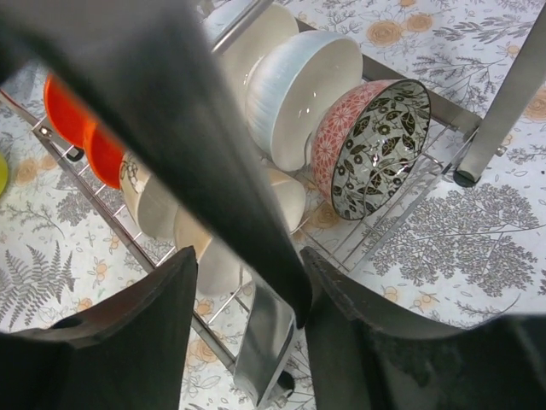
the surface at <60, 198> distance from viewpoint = 44.9 centimeters
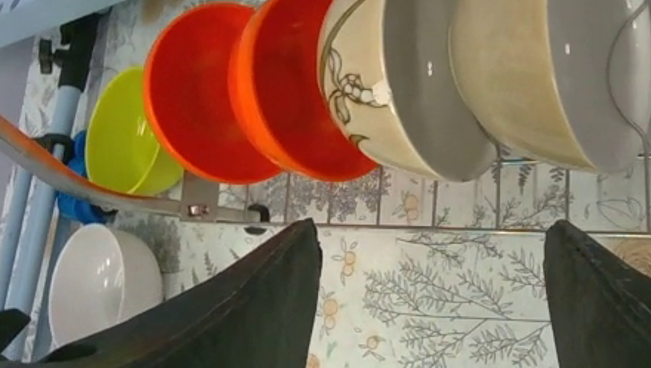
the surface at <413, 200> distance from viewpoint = 41.1 centimeters
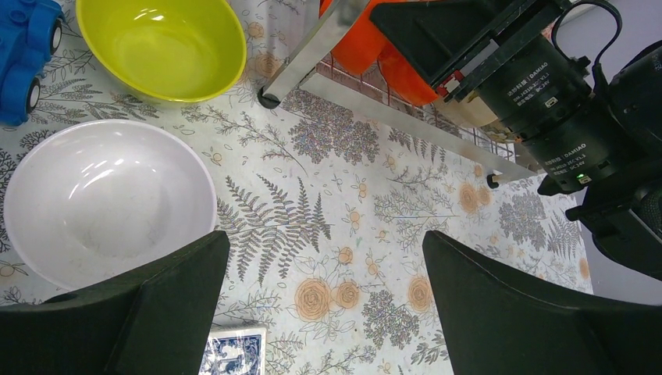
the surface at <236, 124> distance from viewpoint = 31.4 centimeters
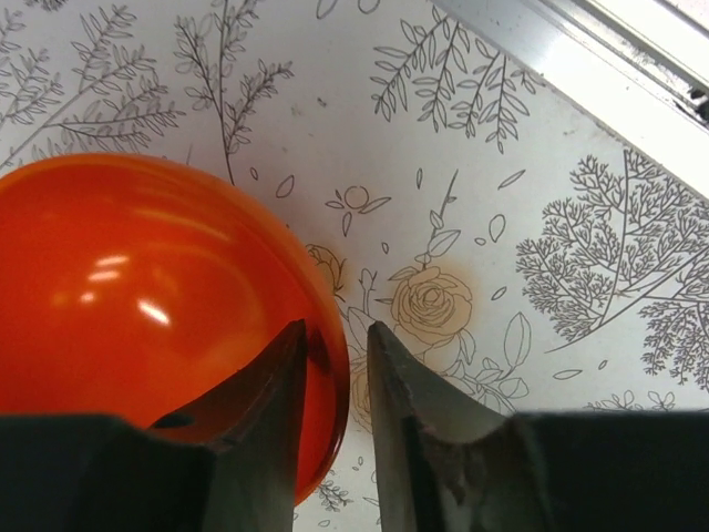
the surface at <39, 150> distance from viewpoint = 16.7 centimeters
